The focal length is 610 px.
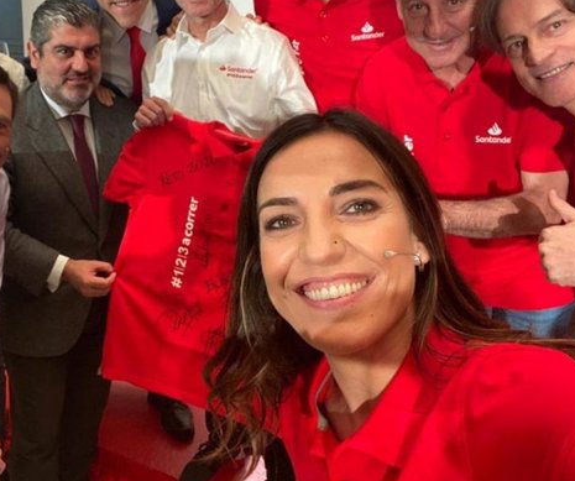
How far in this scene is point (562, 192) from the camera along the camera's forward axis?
1.31m

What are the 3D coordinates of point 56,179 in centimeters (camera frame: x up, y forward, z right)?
(17, 172, -67)

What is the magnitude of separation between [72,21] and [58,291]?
78cm

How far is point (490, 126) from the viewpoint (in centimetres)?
139

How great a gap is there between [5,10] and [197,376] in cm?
300

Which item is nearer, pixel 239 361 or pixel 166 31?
pixel 239 361

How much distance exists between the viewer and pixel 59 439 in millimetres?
2062

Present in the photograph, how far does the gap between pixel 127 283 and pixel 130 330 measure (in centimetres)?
14

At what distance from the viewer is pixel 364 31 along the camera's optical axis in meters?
1.61

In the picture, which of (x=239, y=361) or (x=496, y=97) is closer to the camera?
(x=239, y=361)

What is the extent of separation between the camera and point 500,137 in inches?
54.3

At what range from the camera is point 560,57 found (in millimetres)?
1119

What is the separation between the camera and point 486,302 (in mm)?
1512

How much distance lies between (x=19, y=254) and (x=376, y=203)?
3.98 feet

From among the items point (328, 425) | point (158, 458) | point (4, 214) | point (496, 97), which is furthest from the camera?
point (158, 458)

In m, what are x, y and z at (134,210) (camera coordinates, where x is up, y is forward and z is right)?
(0.09, 1.73, -0.44)

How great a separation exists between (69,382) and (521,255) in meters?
1.45

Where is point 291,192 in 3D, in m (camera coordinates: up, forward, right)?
(0.07, 0.88, 0.00)

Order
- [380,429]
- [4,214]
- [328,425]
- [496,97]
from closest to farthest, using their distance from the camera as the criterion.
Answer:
[380,429] < [328,425] < [496,97] < [4,214]

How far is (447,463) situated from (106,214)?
4.35ft

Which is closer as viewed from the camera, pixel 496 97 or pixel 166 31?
pixel 496 97

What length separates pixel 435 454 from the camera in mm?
780

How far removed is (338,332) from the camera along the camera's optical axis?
2.74 feet
